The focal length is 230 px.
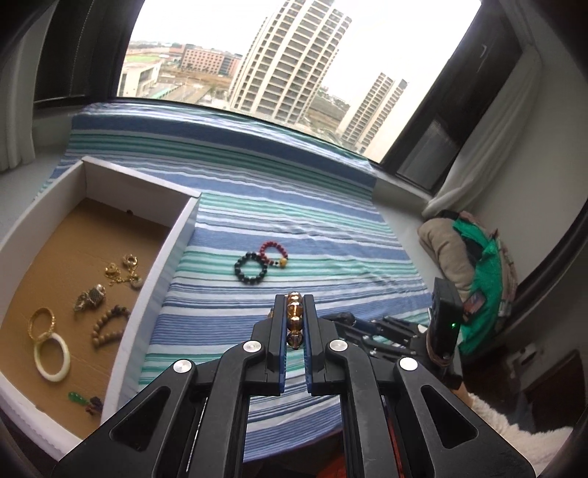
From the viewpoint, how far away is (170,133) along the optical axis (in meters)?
0.543

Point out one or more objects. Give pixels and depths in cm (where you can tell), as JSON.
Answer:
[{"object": "red bead bracelet", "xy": [275, 253]}, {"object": "white box", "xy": [162, 265], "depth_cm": 26.1}, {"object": "green stone", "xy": [75, 397]}, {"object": "brown bead bracelet", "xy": [107, 325]}, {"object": "black bead bracelet", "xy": [251, 267]}, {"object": "gold bead necklace", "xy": [295, 319]}]

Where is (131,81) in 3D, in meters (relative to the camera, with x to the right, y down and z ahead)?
(-0.542, -0.547, 0.468)

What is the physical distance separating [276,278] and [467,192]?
1.215 m

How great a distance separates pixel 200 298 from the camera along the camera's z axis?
1.170ft

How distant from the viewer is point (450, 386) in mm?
164

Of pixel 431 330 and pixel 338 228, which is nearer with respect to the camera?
pixel 431 330

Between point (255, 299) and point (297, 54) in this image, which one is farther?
point (297, 54)

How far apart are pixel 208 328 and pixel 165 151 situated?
0.536m

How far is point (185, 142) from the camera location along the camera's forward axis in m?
0.579

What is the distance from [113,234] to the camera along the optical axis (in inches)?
13.42

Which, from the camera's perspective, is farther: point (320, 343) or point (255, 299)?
point (255, 299)

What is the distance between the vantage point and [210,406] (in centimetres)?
4.8

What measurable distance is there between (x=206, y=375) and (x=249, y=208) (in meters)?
0.536

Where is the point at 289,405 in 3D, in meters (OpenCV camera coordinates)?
(-0.003, 0.249, 0.287)

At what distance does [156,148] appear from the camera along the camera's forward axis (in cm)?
54.9

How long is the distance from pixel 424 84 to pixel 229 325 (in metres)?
1.234

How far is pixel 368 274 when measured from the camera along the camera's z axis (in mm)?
600
